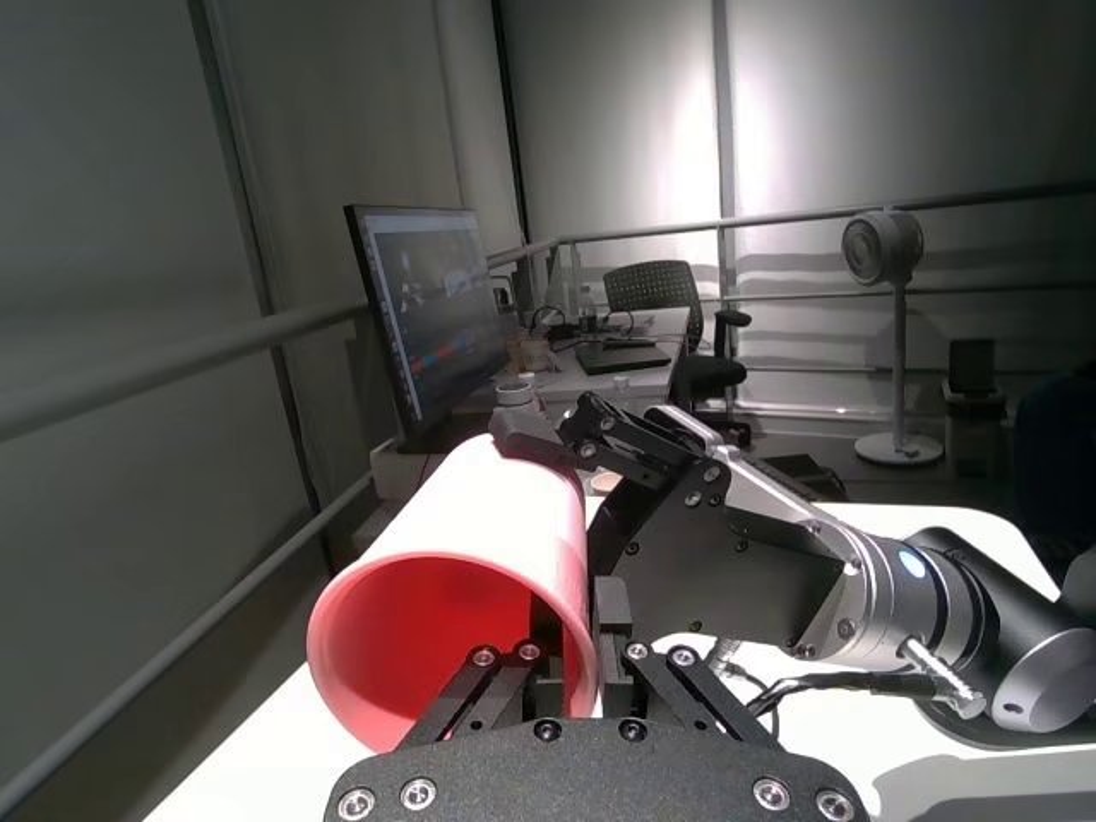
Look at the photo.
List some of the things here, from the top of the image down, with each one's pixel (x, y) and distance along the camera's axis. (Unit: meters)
white pedestal fan: [877, 245]; 2.438 m
black computer monitor: [425, 273]; 1.238 m
black office chair: [648, 285]; 3.027 m
black laptop: [591, 357]; 1.876 m
white desk: [560, 389]; 1.607 m
white desk: [285, 761]; 0.468 m

